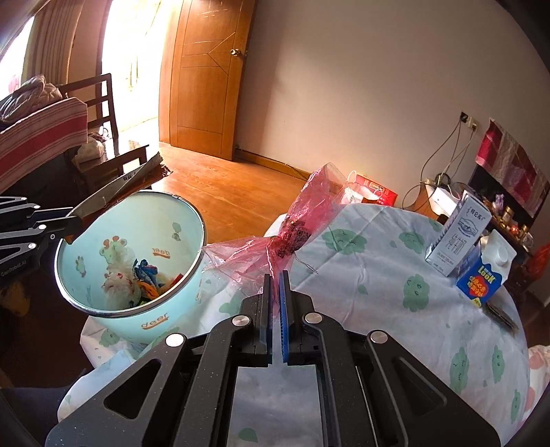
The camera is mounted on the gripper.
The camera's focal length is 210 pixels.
[request] I'm checking: the point at (132, 256) further than 17cm from the camera? Write 1 for yes and 0 for no.
[reply] 1
[request] Can you measure the point at (132, 256) to the point at (162, 204)?
[reply] 11.2cm
[request] Is the point at (404, 233) nearer the camera than the point at (207, 325) is? Write 1 for yes and 0 for no.
[reply] 0
[request] I need to know which of the point at (309, 223) and the point at (162, 204) is farther from the camera.
[reply] The point at (162, 204)
